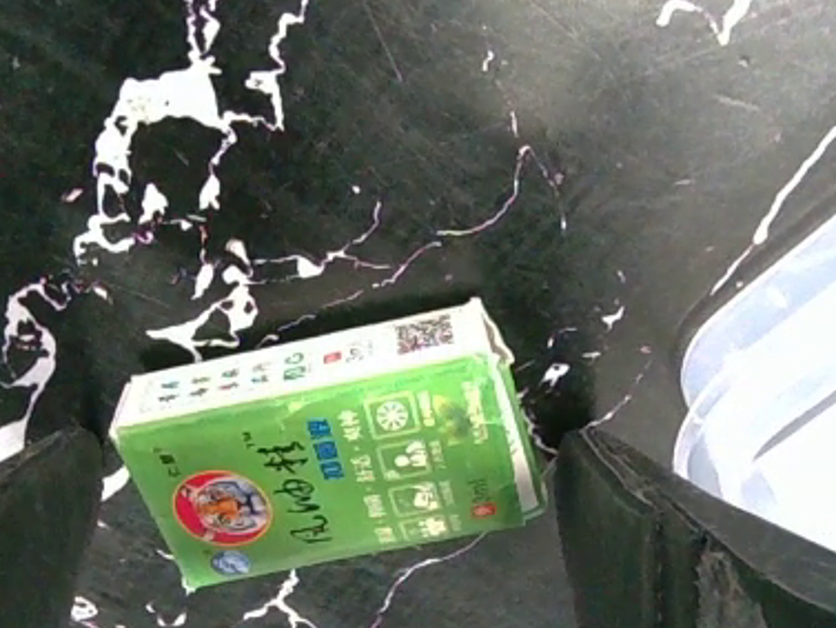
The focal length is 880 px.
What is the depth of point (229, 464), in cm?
12.8
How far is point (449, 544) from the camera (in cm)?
16.6
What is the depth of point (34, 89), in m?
0.117
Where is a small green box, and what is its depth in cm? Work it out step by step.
Position in the image: (369, 438)
Edges: (142, 492), (517, 408)
Span in the image = √((517 − 142)² + (492 − 408)²) = 384 px
Physical span ≈ 5.7 cm
Distance from the camera = focal length × physical span / span in the image = 880 × 5.7 / 384 = 13.1 cm
